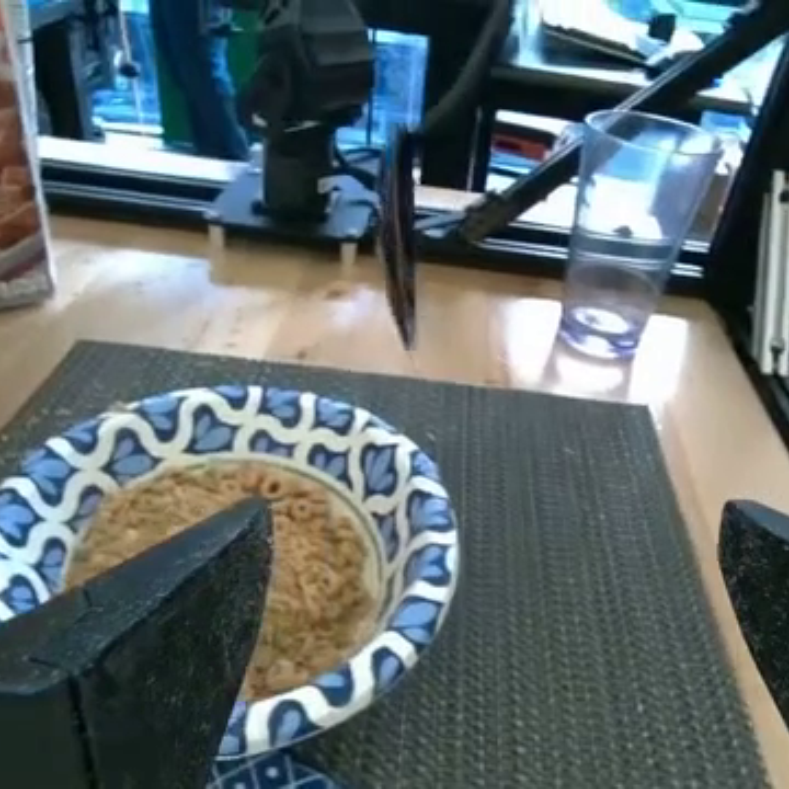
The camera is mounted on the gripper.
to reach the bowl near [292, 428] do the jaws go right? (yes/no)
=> No.
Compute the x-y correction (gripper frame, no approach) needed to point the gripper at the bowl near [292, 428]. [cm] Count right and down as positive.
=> -7.7, 7.6
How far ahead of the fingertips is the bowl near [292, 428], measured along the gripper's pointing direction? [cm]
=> 22.6
